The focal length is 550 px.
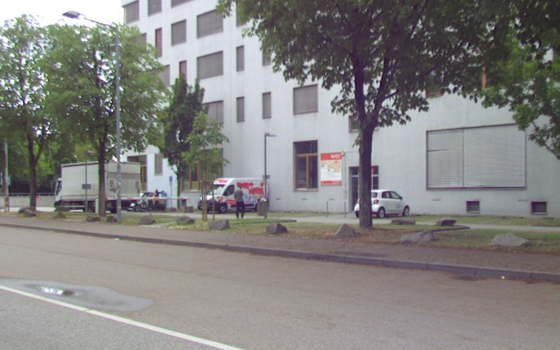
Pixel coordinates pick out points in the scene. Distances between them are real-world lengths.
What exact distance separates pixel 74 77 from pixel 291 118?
669 inches

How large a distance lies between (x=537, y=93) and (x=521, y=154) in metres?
4.81

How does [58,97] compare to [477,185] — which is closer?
[58,97]

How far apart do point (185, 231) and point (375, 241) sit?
8.04 meters

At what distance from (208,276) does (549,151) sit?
23073mm

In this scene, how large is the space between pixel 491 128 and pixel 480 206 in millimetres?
4257

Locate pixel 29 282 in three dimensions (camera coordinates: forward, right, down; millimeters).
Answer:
(9757, -4369, 1836)

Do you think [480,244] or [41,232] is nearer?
[480,244]

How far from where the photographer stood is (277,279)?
961 centimetres

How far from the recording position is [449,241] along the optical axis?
1333cm

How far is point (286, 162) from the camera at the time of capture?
3978 centimetres

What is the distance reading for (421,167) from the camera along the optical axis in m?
32.2

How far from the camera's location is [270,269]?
10945mm

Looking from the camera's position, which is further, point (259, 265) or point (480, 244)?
point (480, 244)

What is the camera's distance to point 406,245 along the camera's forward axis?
13386 millimetres

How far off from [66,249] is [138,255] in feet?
9.73

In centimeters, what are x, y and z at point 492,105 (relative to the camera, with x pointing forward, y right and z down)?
(2552, 1012, -318)

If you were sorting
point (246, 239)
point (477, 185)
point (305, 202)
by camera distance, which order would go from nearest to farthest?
point (246, 239)
point (477, 185)
point (305, 202)

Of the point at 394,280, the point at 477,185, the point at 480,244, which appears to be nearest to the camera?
the point at 394,280

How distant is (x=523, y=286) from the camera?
325 inches

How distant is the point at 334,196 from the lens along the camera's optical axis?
3664 centimetres

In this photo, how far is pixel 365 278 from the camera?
9551 mm

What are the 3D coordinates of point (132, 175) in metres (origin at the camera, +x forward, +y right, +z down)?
(38.57, -10.22, 0.06)
